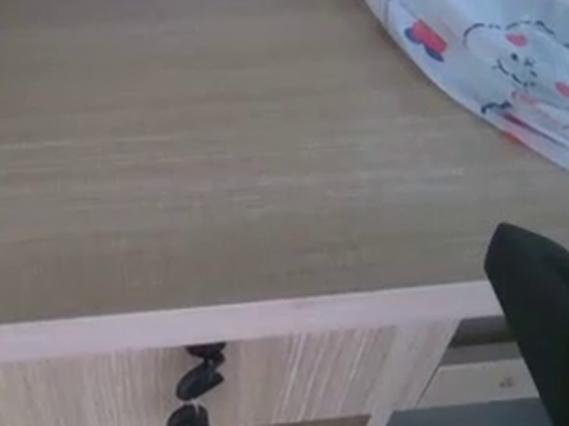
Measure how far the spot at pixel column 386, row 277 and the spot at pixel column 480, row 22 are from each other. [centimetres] About 16.9 centimetres.
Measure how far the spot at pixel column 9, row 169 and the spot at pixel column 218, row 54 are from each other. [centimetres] About 17.5 centimetres.
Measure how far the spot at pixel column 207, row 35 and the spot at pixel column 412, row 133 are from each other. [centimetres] About 16.0 centimetres.
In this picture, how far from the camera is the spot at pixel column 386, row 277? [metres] That's 0.357 metres.
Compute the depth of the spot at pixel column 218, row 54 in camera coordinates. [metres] I'd estimate 0.489 metres.
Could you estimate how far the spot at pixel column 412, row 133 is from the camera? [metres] Somewhere near 0.451 metres.
